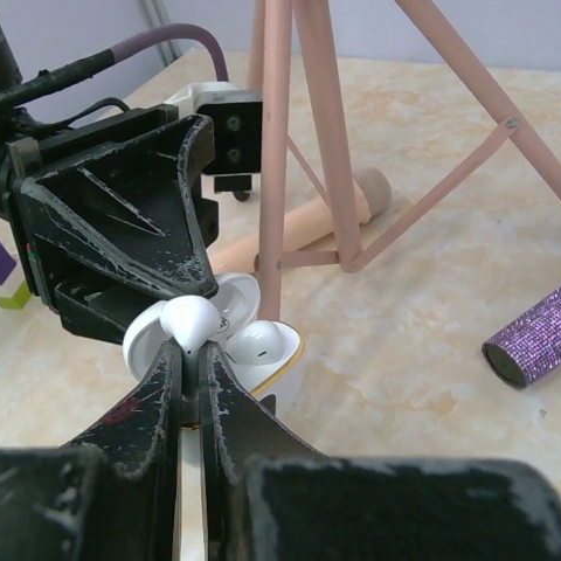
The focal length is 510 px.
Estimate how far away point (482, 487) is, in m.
0.03
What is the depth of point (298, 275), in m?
0.46
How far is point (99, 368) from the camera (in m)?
0.46
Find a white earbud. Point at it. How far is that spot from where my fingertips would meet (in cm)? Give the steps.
Where the fingertips would meet: at (194, 354), depth: about 14.9 cm
White earbud: at (254, 347), depth: about 15.8 cm
Ahead = object depth - fingertip depth = 15.8 - 14.9 = 0.9 cm
Right of the fingertips: about 1.8 cm
Down from the fingertips: about -0.1 cm
Straight-line distance = sqrt(ahead^2 + right^2 + down^2) = sqrt(0.9^2 + 1.8^2 + (-0.1)^2) = 2.0 cm
